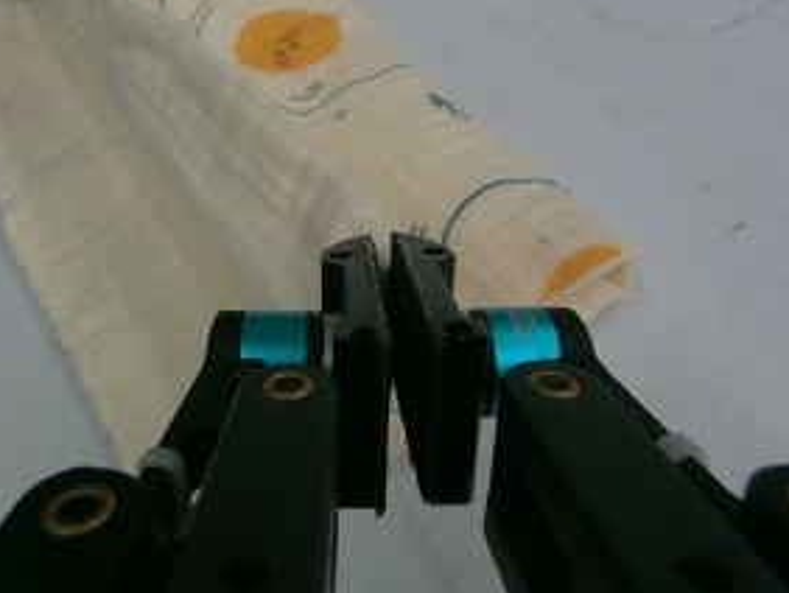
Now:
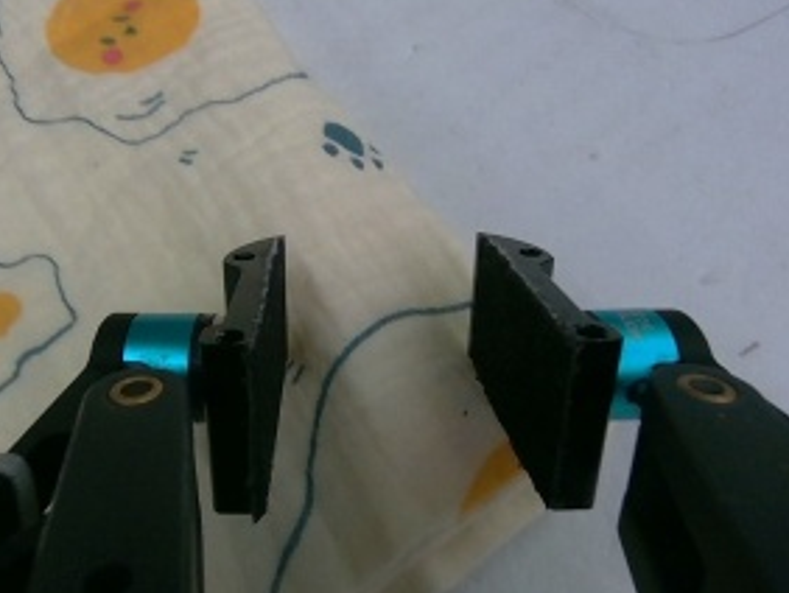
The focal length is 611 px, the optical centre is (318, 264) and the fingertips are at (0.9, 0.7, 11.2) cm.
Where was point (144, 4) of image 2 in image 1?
[302, 29]
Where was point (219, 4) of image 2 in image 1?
[353, 27]
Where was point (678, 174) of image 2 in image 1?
[682, 122]
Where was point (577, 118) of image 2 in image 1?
[607, 91]
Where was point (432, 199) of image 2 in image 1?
[507, 144]
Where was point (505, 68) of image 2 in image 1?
[552, 61]
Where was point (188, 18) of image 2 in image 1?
[333, 36]
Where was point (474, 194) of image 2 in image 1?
[535, 141]
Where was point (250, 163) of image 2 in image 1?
[383, 112]
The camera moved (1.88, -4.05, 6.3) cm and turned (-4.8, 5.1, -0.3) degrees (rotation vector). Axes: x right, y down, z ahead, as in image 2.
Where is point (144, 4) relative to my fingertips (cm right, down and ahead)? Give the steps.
Match in image 1: (302, 29)
Lens distortion: small
With the camera's turn undone = (302, 29) rotated by (4.8, -5.1, 0.3) degrees = (247, -34)
Shift in x = 247 - 144 = 103 px
Pixels from centre = 247 - 318 = -71 px
Depth = (focal length * move right - pixels from centre * move ahead) / shift = (611 * 1.88 - (-71) * 6.3) / 103 = (1148.68 - (-447.3)) / 103 = 1595.98 / 103 = 15.5 cm
Right of the camera = (x - centre x) * depth / focal length = (144 - 318) * 15.5 / 611 = -4.4 cm
Down from the camera = (y - centre y) * depth / focal length = (4 - 264) * 15.5 / 611 = -6.6 cm
From the fingertips = (right, down, depth) - fingertips = (-4.4, -6.6, 15.5) - (0.9, 0.7, 11.2) = (-5.3, -7.3, 4.3) cm
Between the fingers? no
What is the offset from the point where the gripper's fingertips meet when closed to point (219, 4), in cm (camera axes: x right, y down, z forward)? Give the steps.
Match in image 1: (353, 27)
Lens distortion: small
With the camera's turn undone = (353, 27) rotated by (4.8, -5.1, 0.3) degrees = (300, -34)
Shift in x = 300 - 219 = 81 px
Pixels from centre = 300 - 318 = -18 px
Depth = (focal length * move right - pixels from centre * move ahead) / shift = (611 * 1.88 - (-18) * 6.3) / 81 = (1148.68 - (-113.4)) / 81 = 1262.08 / 81 = 15.6 cm
Right of the camera = (x - centre x) * depth / focal length = (219 - 318) * 15.6 / 611 = -2.5 cm
Down from the camera = (y - centre y) * depth / focal length = (4 - 264) * 15.6 / 611 = -6.6 cm
From the fingertips = (right, down, depth) - fingertips = (-2.5, -6.6, 15.6) - (0.9, 0.7, 11.2) = (-3.4, -7.3, 4.4) cm
Between the fingers? no
